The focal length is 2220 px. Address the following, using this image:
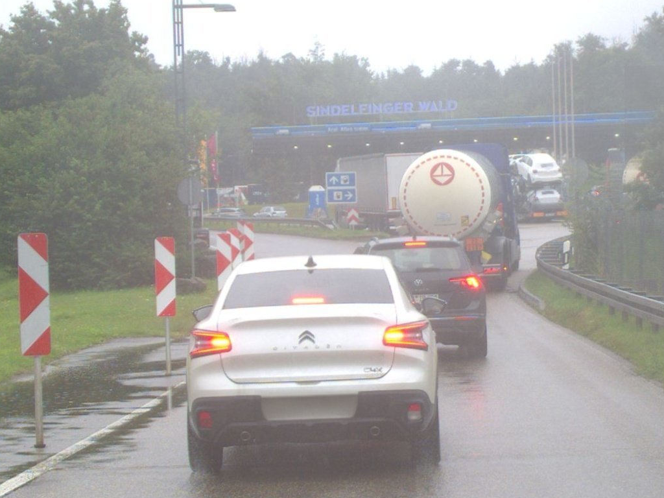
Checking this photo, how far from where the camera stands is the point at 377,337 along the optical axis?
14509 millimetres

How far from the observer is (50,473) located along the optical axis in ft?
52.7

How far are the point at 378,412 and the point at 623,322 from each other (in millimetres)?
20542

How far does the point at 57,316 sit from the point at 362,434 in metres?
4.70

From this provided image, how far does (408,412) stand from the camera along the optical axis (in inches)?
569

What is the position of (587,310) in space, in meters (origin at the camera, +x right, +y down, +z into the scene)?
(4.59, 1.11, 39.75)

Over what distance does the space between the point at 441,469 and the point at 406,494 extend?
344 millimetres

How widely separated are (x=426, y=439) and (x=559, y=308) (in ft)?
92.6

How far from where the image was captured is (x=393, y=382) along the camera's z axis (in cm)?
1445

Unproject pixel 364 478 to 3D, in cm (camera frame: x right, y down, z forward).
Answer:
(21, 149, 1446)

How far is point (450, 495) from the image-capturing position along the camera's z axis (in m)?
14.3

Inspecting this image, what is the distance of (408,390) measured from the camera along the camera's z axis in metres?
14.4

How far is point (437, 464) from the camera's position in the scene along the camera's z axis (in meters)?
14.4

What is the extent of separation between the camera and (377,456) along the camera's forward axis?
14.5m

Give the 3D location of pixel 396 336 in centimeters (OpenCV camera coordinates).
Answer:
(42, 57, 1449)

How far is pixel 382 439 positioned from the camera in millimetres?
14546

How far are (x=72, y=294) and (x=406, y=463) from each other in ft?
15.7
